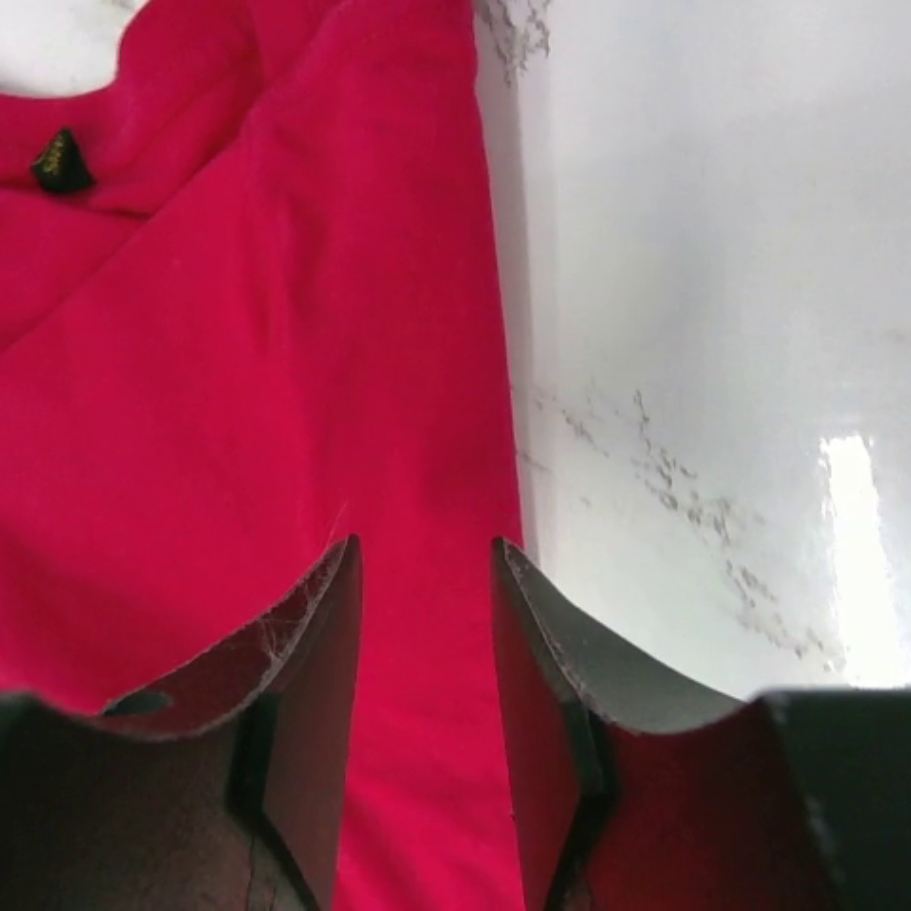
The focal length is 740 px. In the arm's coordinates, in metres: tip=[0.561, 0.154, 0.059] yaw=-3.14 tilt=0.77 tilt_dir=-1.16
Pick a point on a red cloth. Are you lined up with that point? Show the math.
Red cloth: pixel (177, 374)
Where the gripper would land, going straight down: (473, 521)
Error right in the picture ≈ -0.083 m
Error up in the picture ≈ 0.034 m
Picture right, in the arm's axes = (cos(yaw), sin(yaw)) = (cos(-3.14), sin(-3.14)) = (-1.000, -0.002)
Picture up, in the arm's axes = (-sin(yaw), cos(yaw)) = (0.002, -1.000)
Move = error right · picture right + error up · picture up = -0.083 · (-1.000, -0.002) + 0.034 · (0.002, -1.000) = (0.083, -0.034) m
New position = tip + move = (0.561, 0.154) + (0.083, -0.034) = (0.644, 0.120) m
Length of the move = √(0.083² + (-0.034)²) = 0.090 m
Lined up (within 0.02 m)? 0.090 ≥ 0.02, so no
